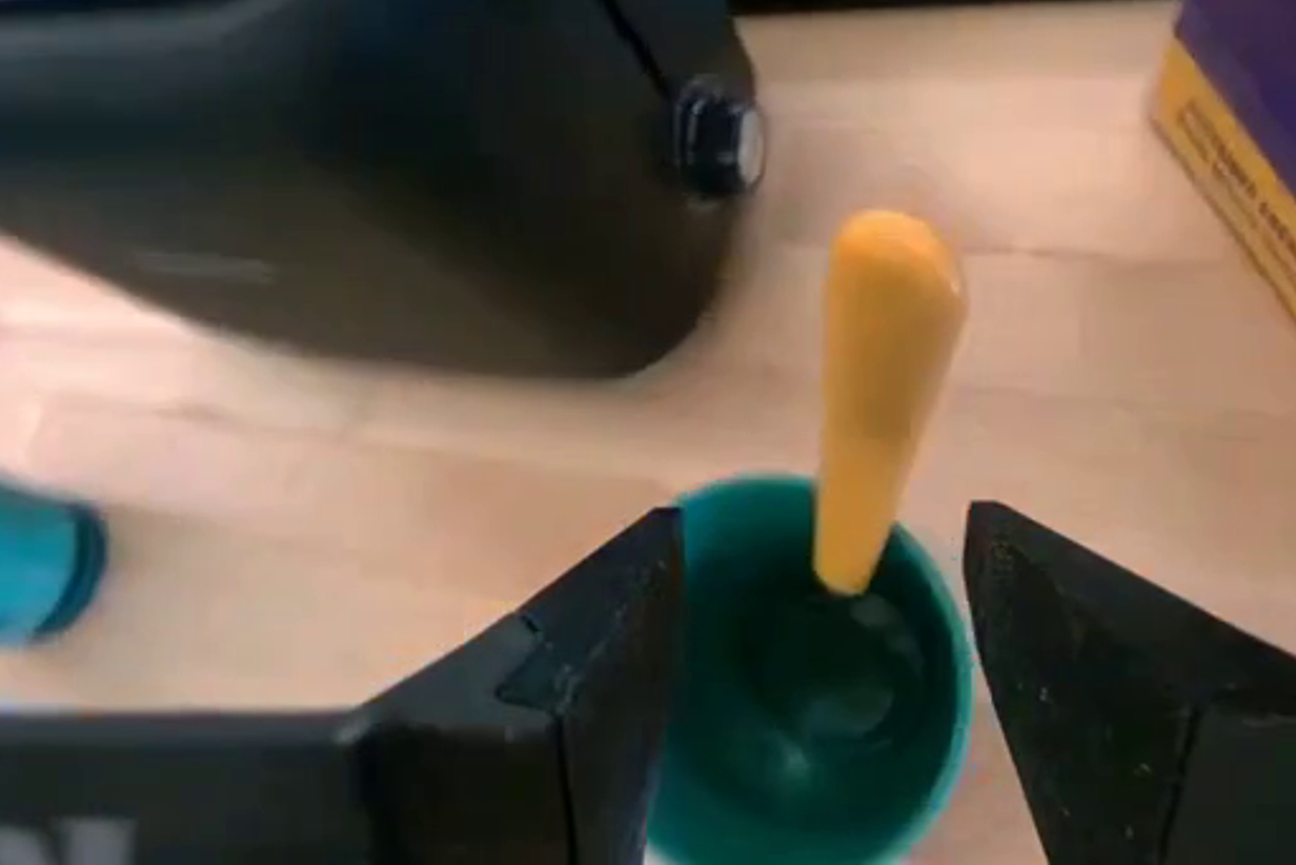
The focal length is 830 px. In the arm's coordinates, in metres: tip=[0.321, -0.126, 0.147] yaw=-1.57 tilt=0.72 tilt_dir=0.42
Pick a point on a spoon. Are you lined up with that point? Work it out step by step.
Spoon: at (873, 386)
Where the gripper would land if it went straight down: (903, 583)
Error right in the picture ≈ 0.006 m, after correcting for the viewing angle (in raw pixels, the point is left of the landing spot)
Error up in the picture ≈ 0.022 m
Picture right, in the arm's axes = (cos(yaw), sin(yaw)) = (cos(-1.57), sin(-1.57)) = (0.001, -1.000)
Picture up, in the arm's axes = (-sin(yaw), cos(yaw)) = (1.000, 0.001)
Move = error right × picture right + error up × picture up = 0.006 × (0.001, -1.000) + 0.022 × (1.000, 0.001) = (0.022, -0.006) m
New position = tip + move = (0.321, -0.126) + (0.022, -0.006) = (0.343, -0.132) m
Length of the move = √(0.022² + (-0.006)²) = 0.023 m
Lined up (within 0.02 m)? 0.023 ≥ 0.02, so no
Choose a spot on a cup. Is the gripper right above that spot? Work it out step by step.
Cup: at (805, 688)
Where the gripper would land if it went straight down: (903, 583)
Error right in the picture ≈ -0.036 m
Error up in the picture ≈ -0.023 m
Picture right, in the arm's axes = (cos(yaw), sin(yaw)) = (cos(-1.57), sin(-1.57)) = (0.001, -1.000)
Picture up, in the arm's axes = (-sin(yaw), cos(yaw)) = (1.000, 0.001)
Move = error right × picture right + error up × picture up = -0.036 × (0.001, -1.000) + (-0.023) × (1.000, 0.001) = (-0.023, 0.036) m
New position = tip + move = (0.321, -0.126) + (-0.023, 0.036) = (0.298, -0.090) m
Length of the move = √((-0.023)² + 0.036²) = 0.043 m
Lined up (within 0.02 m)? 0.043 ≥ 0.02, so no
